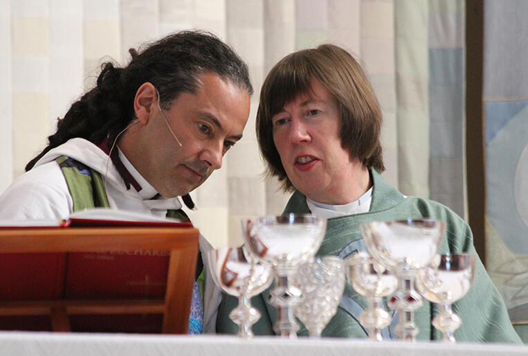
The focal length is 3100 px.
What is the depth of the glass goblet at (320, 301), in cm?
475.9
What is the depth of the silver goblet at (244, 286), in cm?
471.0
